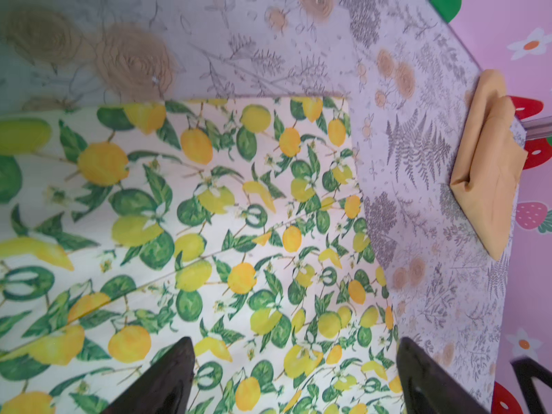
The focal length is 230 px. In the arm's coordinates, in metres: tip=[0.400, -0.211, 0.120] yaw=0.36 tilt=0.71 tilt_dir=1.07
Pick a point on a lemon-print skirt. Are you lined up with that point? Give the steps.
Lemon-print skirt: at (169, 220)
Going straight down, the gripper lands at: (228, 282)
Error right in the picture ~ -0.038 m
Error up in the picture ~ 0.045 m
Picture right, in the arm's axes = (cos(yaw), sin(yaw)) = (cos(0.36), sin(0.36)) = (0.936, 0.352)
Picture up, in the arm's axes = (-sin(yaw), cos(yaw)) = (-0.352, 0.936)
Move = error right * picture right + error up * picture up = -0.038 * (0.936, 0.352) + 0.045 * (-0.352, 0.936) = (-0.051, 0.029) m
Target = tip + move = (0.400, -0.211) + (-0.051, 0.029) = (0.349, -0.182) m
Distance to move = sqrt((-0.051)**2 + 0.029**2) = 0.059 m
Lined up (within 0.02 m)? 0.059 >= 0.02, so no
